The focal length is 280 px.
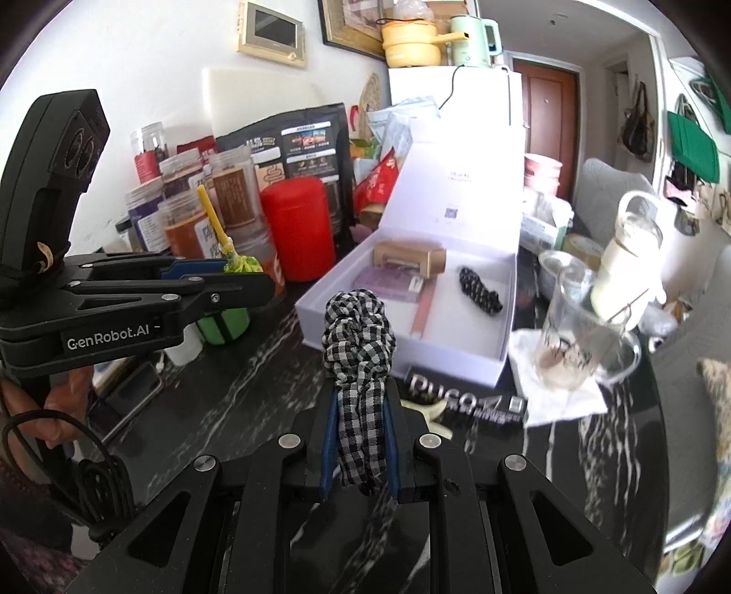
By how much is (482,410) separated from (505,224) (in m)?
0.283

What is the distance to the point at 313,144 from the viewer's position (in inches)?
16.55

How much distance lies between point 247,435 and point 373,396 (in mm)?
201

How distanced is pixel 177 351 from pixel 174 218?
16.9 cm

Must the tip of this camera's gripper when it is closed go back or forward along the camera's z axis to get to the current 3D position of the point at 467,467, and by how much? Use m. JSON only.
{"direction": "back", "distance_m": 0.065}

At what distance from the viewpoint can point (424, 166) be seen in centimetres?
45.1

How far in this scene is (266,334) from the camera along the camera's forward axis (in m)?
0.354

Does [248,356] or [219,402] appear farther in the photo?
[248,356]

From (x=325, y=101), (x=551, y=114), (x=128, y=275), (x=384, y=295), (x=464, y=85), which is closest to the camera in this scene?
(x=128, y=275)

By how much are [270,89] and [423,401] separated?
2.220 ft

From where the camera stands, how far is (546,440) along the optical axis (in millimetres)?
199

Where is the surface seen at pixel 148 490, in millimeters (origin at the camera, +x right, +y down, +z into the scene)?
(-214, 181, 181)

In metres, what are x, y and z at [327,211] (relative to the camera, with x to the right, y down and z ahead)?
(-0.048, -0.151, 0.403)

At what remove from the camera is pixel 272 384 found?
289mm

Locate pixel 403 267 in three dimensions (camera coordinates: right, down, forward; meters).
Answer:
(0.063, -0.064, 0.396)

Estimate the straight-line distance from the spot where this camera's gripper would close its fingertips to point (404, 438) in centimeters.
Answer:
5.1

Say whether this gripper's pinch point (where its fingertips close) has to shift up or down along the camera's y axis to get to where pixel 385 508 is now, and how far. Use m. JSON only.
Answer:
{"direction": "down", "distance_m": 0.117}

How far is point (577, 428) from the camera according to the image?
198 millimetres

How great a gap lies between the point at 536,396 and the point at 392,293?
22.2 cm

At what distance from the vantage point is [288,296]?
1.355 feet

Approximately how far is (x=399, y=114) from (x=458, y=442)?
2.240 ft

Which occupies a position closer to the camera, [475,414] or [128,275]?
[128,275]

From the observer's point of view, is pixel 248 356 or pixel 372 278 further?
pixel 372 278

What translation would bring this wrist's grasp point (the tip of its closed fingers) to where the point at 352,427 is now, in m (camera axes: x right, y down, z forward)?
(-0.003, 0.006, -0.032)

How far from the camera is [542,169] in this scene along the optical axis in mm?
406

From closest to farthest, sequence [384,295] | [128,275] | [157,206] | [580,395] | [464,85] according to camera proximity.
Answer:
[128,275] → [580,395] → [157,206] → [384,295] → [464,85]

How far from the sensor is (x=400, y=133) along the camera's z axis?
1.796 feet
